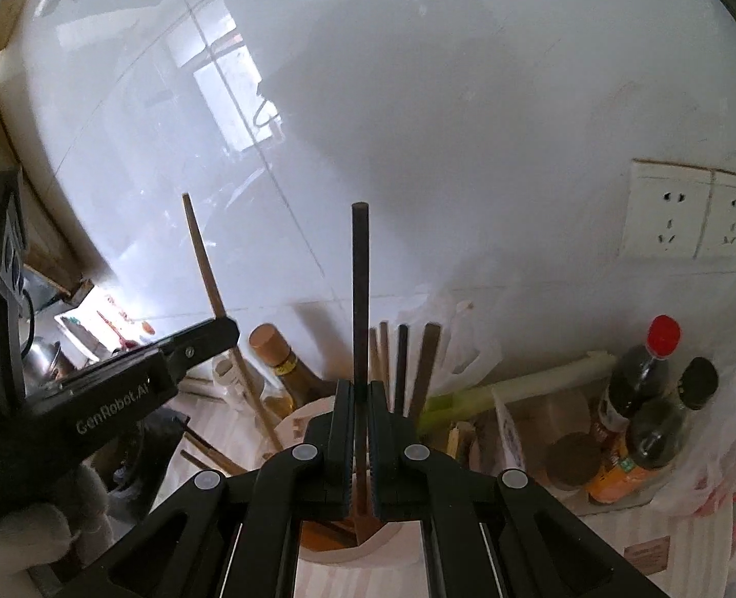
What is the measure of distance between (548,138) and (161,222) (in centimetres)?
35.9

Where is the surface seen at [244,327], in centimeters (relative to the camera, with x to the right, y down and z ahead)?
(-16.1, 3.6, 39.0)

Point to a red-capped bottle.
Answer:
[639,366]

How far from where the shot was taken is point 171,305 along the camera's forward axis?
1.303ft

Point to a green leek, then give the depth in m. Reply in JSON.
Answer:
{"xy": [516, 384], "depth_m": 0.291}

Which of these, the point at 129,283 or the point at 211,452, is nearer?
the point at 211,452

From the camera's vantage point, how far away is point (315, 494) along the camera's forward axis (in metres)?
0.064

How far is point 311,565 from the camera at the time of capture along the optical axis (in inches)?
12.00

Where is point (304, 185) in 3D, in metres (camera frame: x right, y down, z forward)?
(-0.047, -0.086, 0.226)

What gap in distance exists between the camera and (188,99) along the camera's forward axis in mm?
181

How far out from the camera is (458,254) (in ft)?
0.793

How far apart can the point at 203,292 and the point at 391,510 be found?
36.3 centimetres

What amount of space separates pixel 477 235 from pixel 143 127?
0.302m

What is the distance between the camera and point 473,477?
0.228 ft

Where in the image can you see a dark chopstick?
(361, 279)

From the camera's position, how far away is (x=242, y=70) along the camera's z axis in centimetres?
16.4

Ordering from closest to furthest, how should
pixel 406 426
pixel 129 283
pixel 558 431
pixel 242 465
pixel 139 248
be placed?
pixel 406 426 < pixel 558 431 < pixel 139 248 < pixel 129 283 < pixel 242 465

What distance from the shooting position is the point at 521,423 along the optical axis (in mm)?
300

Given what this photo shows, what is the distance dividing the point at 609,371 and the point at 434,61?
32.2 centimetres
